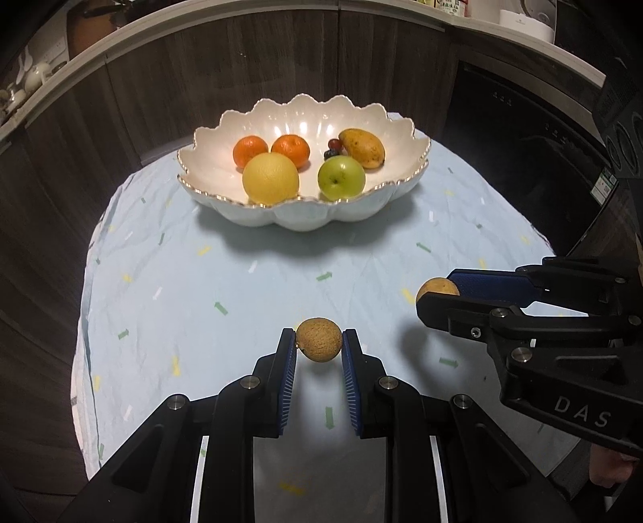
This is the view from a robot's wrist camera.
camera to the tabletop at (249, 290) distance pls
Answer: 0.196 metres
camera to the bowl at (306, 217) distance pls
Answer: 0.179 metres
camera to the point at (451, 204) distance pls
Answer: 0.256 metres
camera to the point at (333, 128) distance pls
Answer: 0.320 metres
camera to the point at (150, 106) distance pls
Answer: 0.400 metres
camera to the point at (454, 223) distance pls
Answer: 0.239 metres
